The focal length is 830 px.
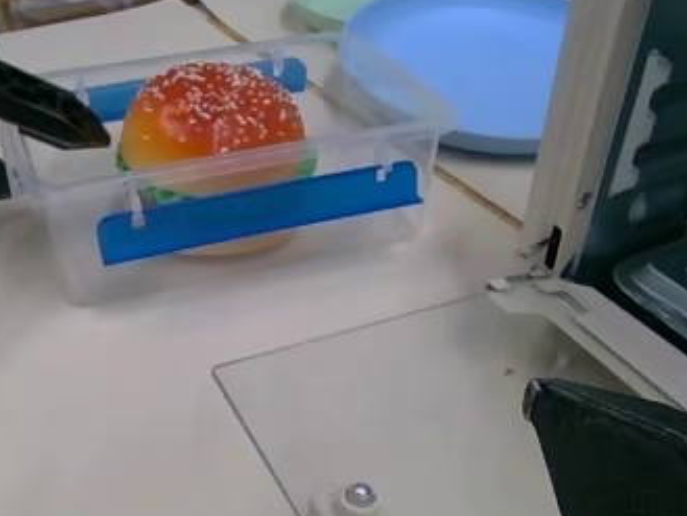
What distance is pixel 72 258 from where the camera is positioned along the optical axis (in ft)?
1.132

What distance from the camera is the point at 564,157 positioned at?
0.324 metres

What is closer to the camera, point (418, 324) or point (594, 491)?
point (594, 491)

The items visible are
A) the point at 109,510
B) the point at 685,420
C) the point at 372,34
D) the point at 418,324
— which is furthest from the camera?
the point at 372,34

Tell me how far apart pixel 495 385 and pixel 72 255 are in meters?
0.183

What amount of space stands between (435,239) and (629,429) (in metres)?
0.337

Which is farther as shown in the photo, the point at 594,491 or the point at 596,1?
the point at 596,1

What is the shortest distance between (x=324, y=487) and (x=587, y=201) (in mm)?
147

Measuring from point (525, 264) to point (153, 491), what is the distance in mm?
172

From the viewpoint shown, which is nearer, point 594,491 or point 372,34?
point 594,491

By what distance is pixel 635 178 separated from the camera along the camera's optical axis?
334mm

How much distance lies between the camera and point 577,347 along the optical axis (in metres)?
0.350

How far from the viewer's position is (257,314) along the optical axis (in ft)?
1.203

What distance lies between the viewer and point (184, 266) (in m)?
0.395

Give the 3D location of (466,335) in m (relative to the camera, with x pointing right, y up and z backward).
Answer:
(0.051, -0.033, -0.357)

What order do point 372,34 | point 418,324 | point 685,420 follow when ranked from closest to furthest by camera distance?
point 685,420 < point 418,324 < point 372,34

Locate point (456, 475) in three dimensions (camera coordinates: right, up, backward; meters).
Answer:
(0.039, -0.075, -0.289)

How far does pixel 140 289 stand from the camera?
0.378 m

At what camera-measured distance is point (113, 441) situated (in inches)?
11.67

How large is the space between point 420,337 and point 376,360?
24 millimetres

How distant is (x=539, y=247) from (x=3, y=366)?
223 mm

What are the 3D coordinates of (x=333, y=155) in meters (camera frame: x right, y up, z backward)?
(-0.006, 0.045, -0.377)

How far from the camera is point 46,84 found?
1.223 feet
